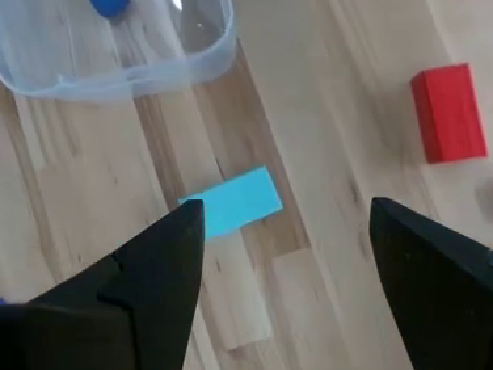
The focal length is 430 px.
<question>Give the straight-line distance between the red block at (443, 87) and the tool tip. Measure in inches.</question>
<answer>From the end effector fingertips to the red block at (443, 87) it is 7.9 inches.</answer>
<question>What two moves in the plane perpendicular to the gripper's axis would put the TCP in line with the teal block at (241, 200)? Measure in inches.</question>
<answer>Aligning the claw with the teal block at (241, 200) in the gripper frame takes 0.7 inches to the left and 2.9 inches down.</answer>
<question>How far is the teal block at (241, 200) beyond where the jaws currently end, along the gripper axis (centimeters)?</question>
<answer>The forward distance from the fingertips along the gripper's pointing direction to the teal block at (241, 200) is 14.6 centimeters.</answer>
